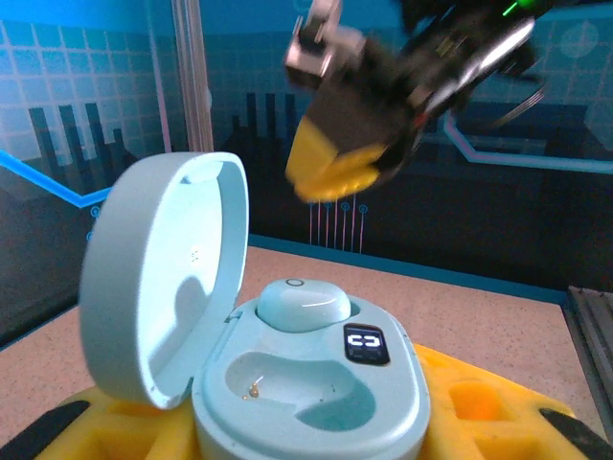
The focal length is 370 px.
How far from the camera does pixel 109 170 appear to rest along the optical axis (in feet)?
2.080

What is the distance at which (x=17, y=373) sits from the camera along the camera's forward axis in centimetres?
45.4

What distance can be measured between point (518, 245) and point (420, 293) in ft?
0.631

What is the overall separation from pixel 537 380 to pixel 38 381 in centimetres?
59.3

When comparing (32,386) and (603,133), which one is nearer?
(32,386)

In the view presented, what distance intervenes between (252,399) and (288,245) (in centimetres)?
74.5

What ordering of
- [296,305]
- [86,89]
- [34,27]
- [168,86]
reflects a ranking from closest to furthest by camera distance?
1. [296,305]
2. [34,27]
3. [86,89]
4. [168,86]

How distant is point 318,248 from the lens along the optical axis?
0.789 meters

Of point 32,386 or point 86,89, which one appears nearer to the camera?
point 32,386

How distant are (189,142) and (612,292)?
0.827 m

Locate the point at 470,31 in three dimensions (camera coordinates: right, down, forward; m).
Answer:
(0.113, -0.136, 0.254)

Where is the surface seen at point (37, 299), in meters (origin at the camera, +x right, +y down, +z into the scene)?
(-0.403, 0.105, 0.554)

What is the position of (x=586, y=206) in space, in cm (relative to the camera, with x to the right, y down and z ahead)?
(43.5, -3.6, 57.2)

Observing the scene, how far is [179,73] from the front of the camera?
0.741m

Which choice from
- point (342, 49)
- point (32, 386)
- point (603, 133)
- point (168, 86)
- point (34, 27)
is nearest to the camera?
point (342, 49)

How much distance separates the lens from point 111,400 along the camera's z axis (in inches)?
2.40

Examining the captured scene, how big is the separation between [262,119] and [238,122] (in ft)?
0.193

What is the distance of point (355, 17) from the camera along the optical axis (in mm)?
611

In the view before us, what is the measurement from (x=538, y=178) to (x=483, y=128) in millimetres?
117

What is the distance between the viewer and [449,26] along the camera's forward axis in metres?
0.259

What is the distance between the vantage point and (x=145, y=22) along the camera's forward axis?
65.1 cm

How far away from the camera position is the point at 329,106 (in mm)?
239

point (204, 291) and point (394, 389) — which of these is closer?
point (394, 389)
